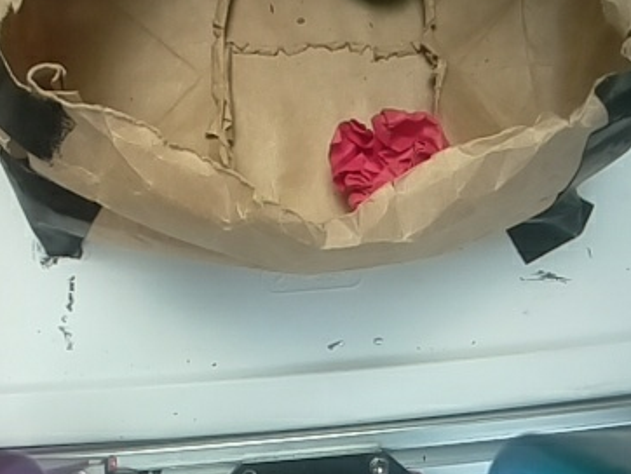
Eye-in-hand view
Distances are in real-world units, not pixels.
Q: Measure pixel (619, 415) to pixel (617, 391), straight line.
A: 12 millimeters
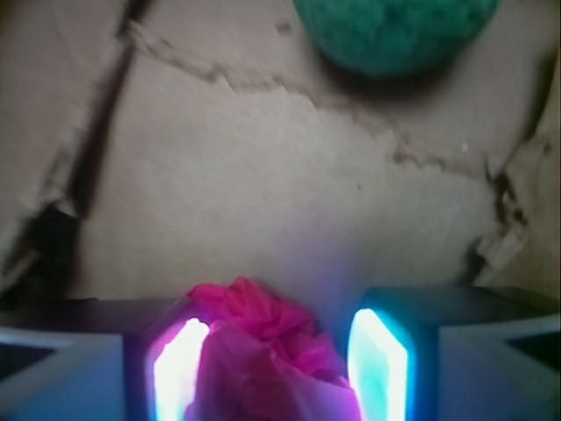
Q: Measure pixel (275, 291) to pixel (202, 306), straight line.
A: 19 millimeters
